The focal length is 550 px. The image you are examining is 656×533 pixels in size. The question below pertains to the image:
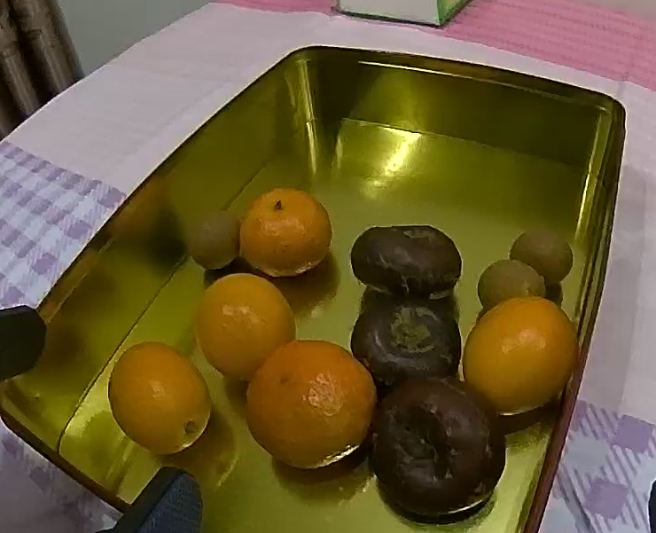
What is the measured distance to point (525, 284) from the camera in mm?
185

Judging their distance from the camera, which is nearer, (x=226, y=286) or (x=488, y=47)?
(x=226, y=286)

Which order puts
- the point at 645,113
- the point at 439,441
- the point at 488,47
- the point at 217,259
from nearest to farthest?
1. the point at 439,441
2. the point at 217,259
3. the point at 645,113
4. the point at 488,47

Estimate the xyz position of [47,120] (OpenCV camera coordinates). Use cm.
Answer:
(-23.1, -12.0, 39.2)

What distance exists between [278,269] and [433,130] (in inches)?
4.83

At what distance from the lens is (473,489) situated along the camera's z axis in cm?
14.0

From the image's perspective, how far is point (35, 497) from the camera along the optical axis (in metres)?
0.179

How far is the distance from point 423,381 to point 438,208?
0.364 feet

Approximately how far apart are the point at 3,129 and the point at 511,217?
1.078 m

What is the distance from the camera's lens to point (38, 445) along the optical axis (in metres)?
0.143

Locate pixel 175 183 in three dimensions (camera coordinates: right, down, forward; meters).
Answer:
(-0.067, -0.037, 0.232)

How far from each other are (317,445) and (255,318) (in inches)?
1.98

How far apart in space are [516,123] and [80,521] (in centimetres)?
26.0

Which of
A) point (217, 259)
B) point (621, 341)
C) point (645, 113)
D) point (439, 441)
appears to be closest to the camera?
point (439, 441)

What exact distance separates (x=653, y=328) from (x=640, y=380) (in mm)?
26

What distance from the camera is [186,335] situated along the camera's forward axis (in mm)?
221

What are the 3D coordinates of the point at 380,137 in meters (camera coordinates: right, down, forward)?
(0.027, -0.070, 0.290)

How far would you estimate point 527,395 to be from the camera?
15.6cm

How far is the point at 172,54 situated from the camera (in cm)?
42.6

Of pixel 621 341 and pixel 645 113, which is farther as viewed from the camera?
pixel 645 113

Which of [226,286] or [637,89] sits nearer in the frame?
[226,286]

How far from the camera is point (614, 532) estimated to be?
140mm

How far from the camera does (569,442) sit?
16.4 centimetres
